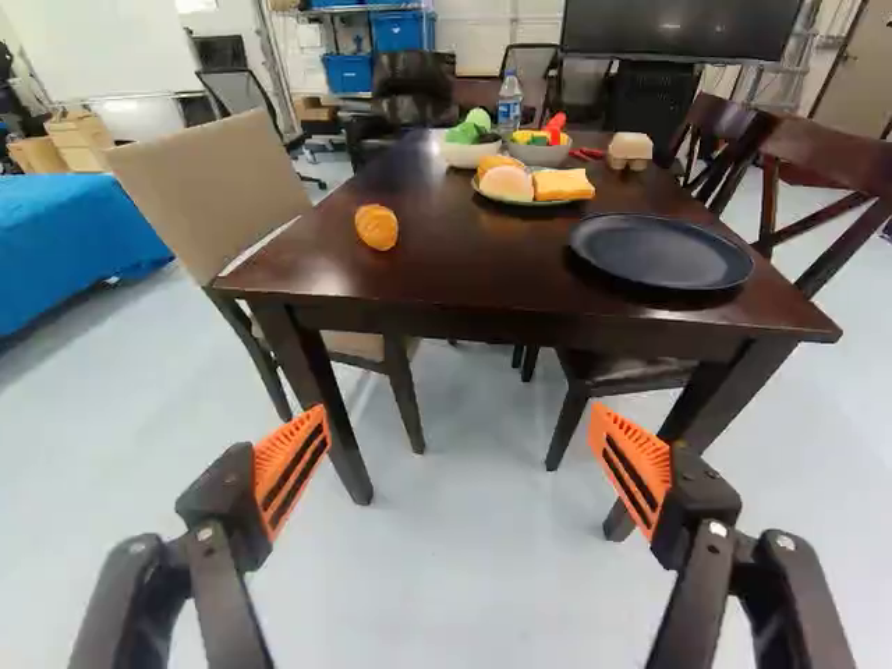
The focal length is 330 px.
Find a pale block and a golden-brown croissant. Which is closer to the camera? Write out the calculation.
Pale block: pixel (630, 151), depth ≈ 83.3 cm
Golden-brown croissant: pixel (377, 227), depth ≈ 51.4 cm
Depths: 51.4 < 83.3
Closer to the camera: golden-brown croissant
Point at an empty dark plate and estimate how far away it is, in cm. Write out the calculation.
Location: (661, 252)
Opposite edges: (568, 247), (752, 259)
Apparent size = √((752 - 568)² + (259 - 247)²) = 184 px
Actual size ≈ 25.9 cm
Depth = focal length × actual size / apparent size = 330 × 25.9 / 184 = 46.5 cm
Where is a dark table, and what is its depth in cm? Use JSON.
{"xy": [462, 278], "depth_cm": 45.8}
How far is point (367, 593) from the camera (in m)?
0.768
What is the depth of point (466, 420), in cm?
111.8
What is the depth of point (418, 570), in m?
0.800
